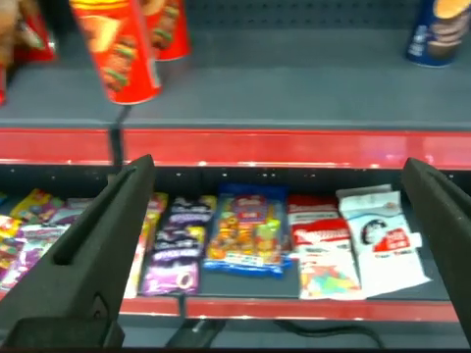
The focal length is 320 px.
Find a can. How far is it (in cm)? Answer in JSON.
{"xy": [444, 23], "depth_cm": 40.3}
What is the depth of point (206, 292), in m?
0.64
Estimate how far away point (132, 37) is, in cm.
33.7
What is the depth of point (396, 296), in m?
0.64
